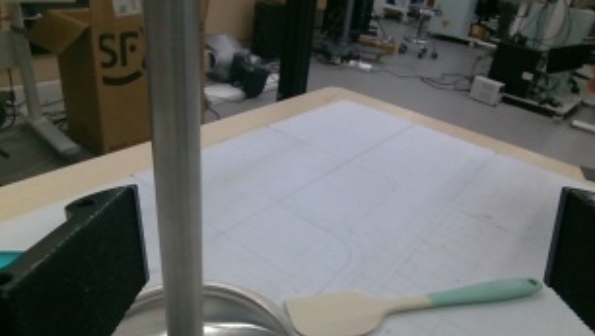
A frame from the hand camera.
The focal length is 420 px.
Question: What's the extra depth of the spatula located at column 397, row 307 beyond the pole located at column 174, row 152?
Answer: About 13.5 centimetres.

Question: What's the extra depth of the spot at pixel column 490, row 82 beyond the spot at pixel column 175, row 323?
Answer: About 268.0 centimetres.

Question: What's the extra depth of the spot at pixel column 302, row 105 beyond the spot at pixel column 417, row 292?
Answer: About 36.9 centimetres.

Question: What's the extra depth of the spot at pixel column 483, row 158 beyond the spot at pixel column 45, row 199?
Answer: About 20.4 centimetres.

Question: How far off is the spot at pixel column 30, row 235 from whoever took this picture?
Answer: About 32.7 centimetres.

